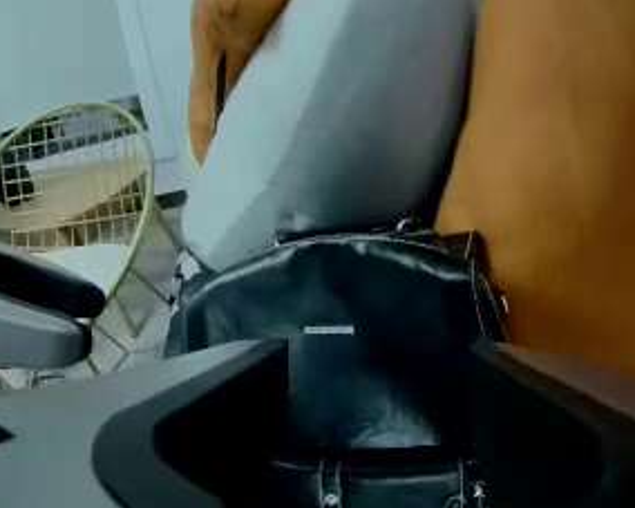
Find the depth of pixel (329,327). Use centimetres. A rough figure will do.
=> Roughly 25 centimetres from the viewpoint.
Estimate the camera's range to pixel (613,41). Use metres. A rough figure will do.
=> Pixel (613,41) sits about 0.12 metres away.
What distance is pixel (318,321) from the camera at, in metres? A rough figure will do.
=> It's roughly 0.25 metres from the lens.
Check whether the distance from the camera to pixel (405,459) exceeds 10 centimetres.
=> yes
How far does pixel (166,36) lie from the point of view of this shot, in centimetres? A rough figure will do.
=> Pixel (166,36) sits about 126 centimetres away.
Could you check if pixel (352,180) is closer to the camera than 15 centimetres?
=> no
